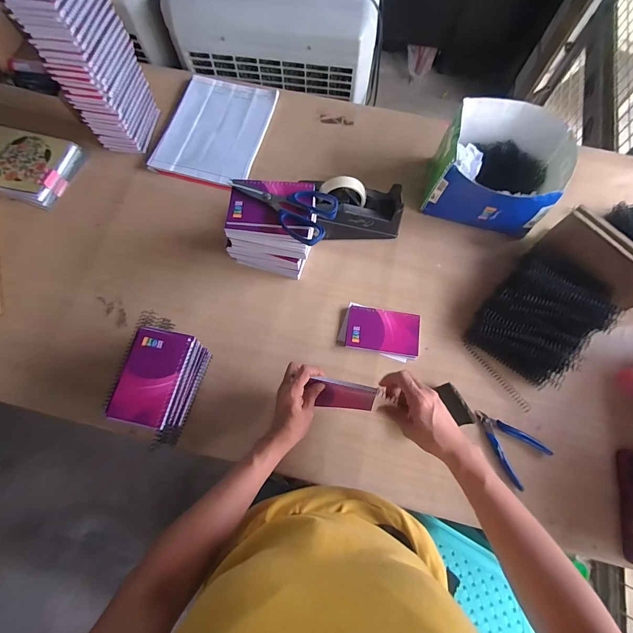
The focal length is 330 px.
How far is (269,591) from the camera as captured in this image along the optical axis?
215mm

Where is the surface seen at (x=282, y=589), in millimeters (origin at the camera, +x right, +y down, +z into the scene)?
(-23, 179, 216)

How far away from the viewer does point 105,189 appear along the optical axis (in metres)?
0.74

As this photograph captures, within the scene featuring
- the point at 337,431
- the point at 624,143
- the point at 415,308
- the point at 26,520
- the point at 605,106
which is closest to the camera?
the point at 337,431

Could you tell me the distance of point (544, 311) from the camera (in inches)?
22.90

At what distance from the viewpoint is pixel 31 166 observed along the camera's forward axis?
0.76 meters

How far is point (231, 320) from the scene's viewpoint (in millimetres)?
613

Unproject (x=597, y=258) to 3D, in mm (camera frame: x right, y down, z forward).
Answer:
(511, -105, 599)

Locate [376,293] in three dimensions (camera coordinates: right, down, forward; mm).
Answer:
(119, -47, 658)

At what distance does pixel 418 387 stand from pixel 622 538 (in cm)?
45.4

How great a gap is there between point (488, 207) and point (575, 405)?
1.263ft

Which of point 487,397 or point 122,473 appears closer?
point 487,397

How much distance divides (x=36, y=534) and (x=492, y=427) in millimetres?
1738

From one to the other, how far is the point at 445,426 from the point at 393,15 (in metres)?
2.67

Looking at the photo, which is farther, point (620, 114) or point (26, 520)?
point (26, 520)

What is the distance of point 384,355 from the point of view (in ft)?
1.99

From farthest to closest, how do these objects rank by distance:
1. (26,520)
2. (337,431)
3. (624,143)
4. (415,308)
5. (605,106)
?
1. (26,520)
2. (605,106)
3. (624,143)
4. (415,308)
5. (337,431)

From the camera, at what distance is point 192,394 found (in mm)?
559

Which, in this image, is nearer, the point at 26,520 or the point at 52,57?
the point at 52,57

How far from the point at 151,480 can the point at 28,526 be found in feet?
1.56

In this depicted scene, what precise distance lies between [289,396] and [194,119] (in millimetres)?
722

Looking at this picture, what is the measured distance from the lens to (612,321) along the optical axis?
57.0cm

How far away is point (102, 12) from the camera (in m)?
0.59
